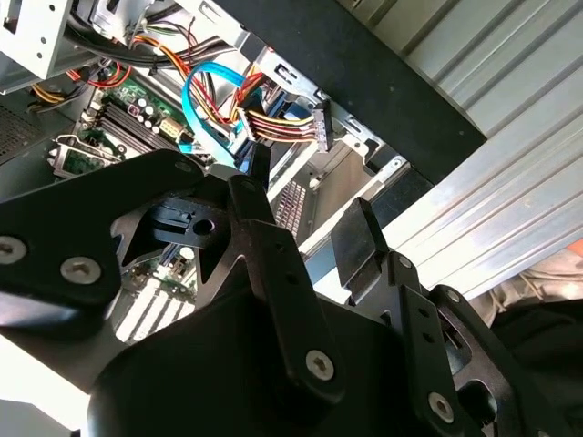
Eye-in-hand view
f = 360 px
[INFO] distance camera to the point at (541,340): 654 mm
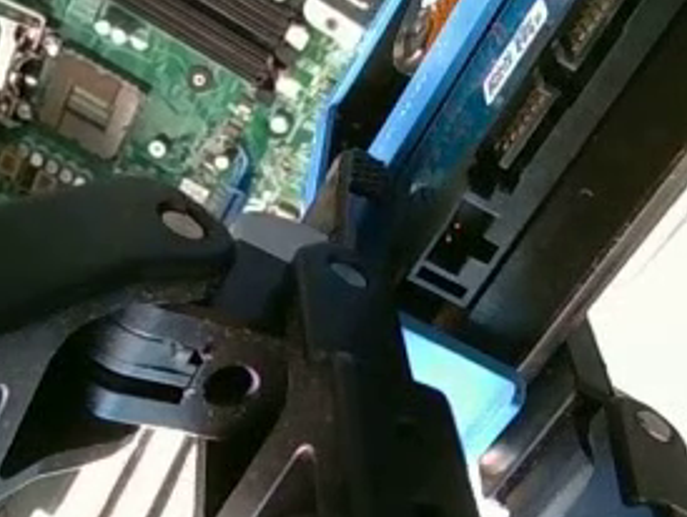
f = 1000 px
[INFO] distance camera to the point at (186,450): 496 mm
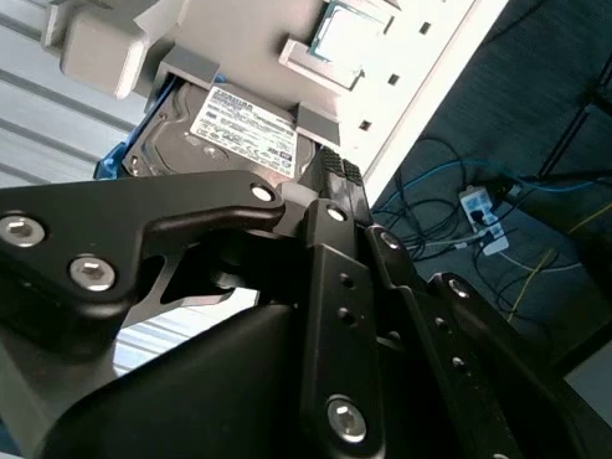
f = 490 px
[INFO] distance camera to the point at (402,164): 1324 mm
